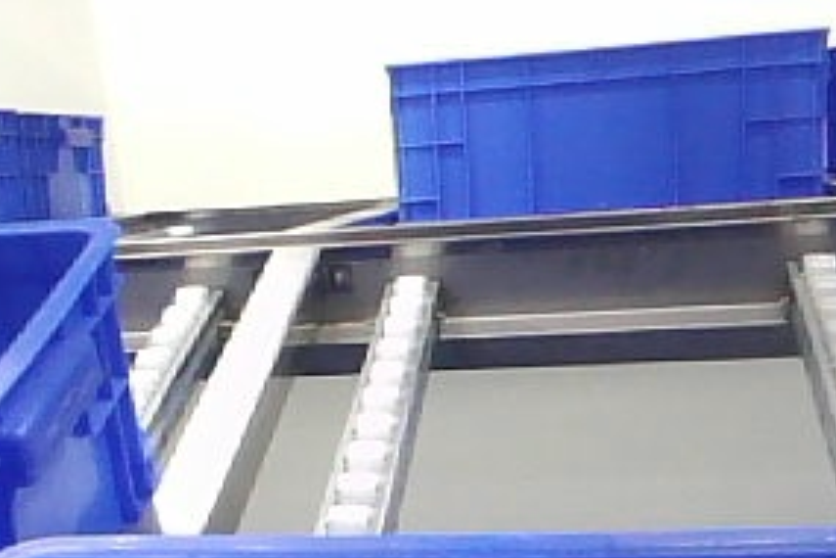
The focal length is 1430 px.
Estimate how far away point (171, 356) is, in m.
1.011
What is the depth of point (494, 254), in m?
1.075
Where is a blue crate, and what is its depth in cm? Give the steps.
Pixel: (702, 121)
Endpoints: (398, 141), (822, 112)
Apparent size = sqrt((822 - 398)^2 + (141 - 112)^2) = 425 px
Real size: about 39.6 cm
Distance from the camera = focal length * real size / apparent size = 1430 * 39.6 / 425 = 133.2 cm
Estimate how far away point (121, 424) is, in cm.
77.8
